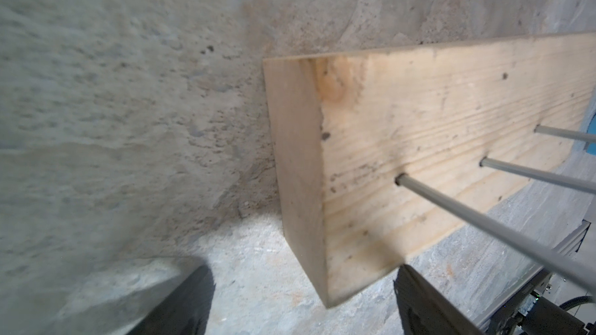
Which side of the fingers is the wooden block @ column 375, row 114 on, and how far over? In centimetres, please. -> 1.9 cm right
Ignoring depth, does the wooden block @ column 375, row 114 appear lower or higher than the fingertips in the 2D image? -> higher
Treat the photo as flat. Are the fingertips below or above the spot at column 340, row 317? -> above
